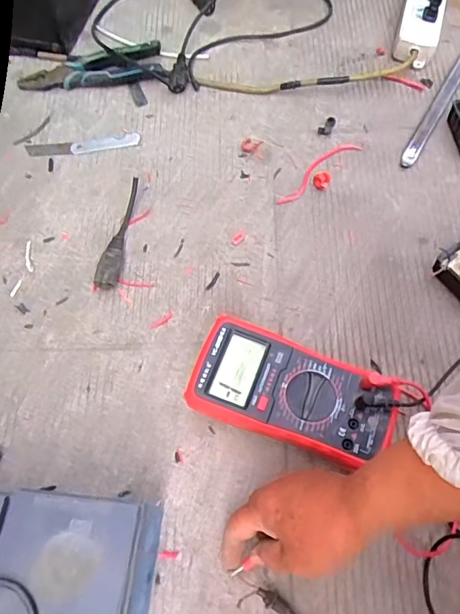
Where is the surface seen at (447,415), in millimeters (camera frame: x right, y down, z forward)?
(123, 61, 275)

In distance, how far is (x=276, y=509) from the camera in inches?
14.10

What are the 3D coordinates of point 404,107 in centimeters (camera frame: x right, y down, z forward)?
(22.5, -25.8, 63.0)

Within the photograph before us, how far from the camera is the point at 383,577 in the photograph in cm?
41.2

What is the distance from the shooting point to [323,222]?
1.862ft

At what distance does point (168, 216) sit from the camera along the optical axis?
580 millimetres

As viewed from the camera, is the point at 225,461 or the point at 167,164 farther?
the point at 167,164

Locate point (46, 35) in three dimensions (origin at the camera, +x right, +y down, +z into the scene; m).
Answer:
(-0.253, -0.375, 0.673)

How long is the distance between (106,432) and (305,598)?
0.232 meters

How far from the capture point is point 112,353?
1.680 ft

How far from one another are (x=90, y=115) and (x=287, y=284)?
35.8cm

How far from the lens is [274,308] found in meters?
0.523

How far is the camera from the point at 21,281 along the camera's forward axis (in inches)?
21.66

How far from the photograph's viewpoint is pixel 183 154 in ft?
2.021

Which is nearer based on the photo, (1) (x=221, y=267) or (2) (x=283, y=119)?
(1) (x=221, y=267)

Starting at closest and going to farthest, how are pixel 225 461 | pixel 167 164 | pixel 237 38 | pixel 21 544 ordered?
pixel 21 544
pixel 225 461
pixel 167 164
pixel 237 38

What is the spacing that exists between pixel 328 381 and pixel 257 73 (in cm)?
45.2

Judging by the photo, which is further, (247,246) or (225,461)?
(247,246)

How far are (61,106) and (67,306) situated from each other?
0.299 meters

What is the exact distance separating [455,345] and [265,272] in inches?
8.31

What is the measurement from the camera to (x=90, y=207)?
0.589 meters

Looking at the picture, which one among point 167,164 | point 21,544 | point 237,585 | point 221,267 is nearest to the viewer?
point 21,544

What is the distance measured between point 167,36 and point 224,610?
2.343ft
